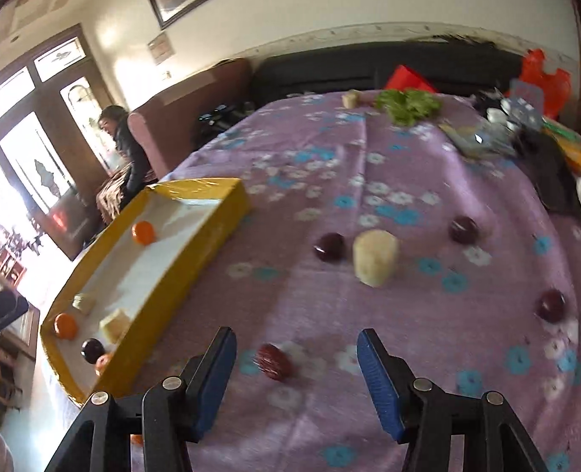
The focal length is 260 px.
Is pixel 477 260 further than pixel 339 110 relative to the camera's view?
No

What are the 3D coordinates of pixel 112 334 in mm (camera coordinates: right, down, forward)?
(-188, 97, 212)

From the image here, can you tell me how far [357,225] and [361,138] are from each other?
8.20 inches

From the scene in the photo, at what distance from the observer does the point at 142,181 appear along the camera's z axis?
59.96 inches

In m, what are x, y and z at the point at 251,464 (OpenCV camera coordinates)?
(-0.027, 0.150, 0.121)

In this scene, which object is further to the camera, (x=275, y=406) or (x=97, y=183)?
(x=97, y=183)

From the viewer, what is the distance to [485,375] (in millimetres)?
120

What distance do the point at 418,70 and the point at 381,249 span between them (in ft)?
4.485

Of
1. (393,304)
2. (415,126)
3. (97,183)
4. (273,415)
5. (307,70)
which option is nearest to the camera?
(273,415)

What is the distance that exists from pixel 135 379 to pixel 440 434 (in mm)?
250

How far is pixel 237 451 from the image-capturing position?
130 millimetres

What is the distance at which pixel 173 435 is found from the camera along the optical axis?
0.046m

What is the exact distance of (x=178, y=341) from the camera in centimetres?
21.2

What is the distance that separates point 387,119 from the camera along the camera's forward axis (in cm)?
43.7

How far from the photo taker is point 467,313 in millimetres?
158

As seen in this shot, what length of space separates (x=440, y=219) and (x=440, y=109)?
0.339 m

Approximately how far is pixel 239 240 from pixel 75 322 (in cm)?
26.8

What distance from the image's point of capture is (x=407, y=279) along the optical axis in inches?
7.74

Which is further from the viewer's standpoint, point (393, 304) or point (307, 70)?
point (307, 70)

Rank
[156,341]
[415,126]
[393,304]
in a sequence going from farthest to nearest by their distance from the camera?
[415,126], [156,341], [393,304]

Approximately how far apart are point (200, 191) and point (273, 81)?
56.92 inches

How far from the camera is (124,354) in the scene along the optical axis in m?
0.178

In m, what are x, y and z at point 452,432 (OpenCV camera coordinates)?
(0.052, 0.060, 0.052)
